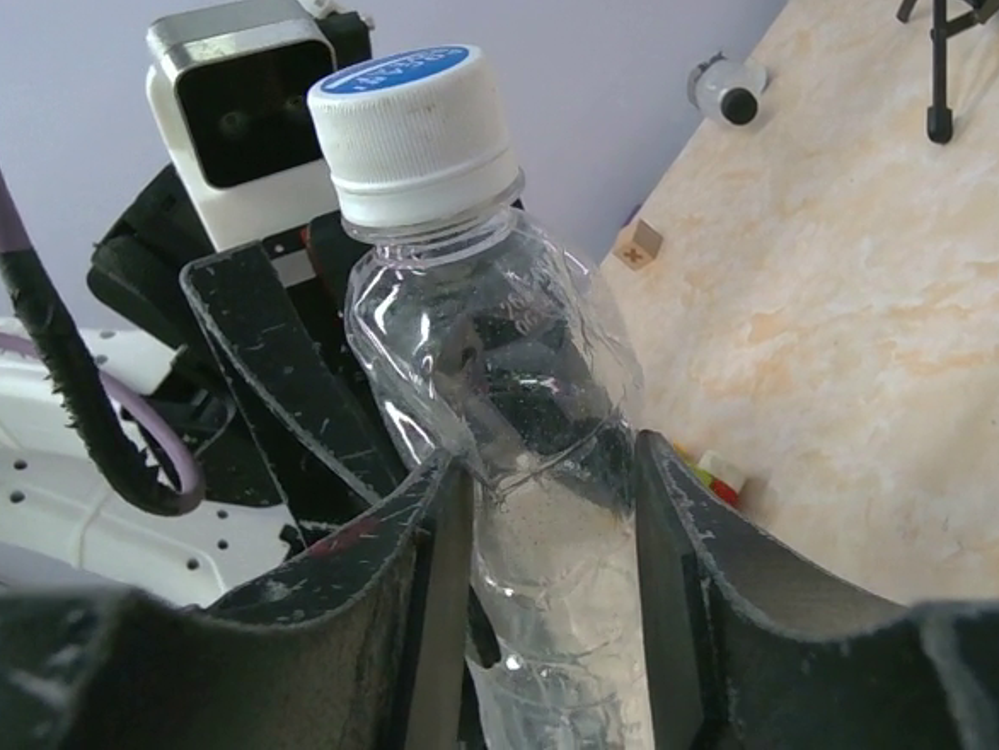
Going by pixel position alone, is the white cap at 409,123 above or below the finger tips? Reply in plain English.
The white cap at 409,123 appears above the finger tips in the picture.

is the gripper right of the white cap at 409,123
Yes

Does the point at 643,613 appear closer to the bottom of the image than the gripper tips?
Yes.

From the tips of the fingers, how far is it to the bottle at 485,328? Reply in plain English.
Looks like 0.037 m.

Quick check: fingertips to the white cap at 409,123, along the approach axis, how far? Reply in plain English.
About 0.015 m along the axis.

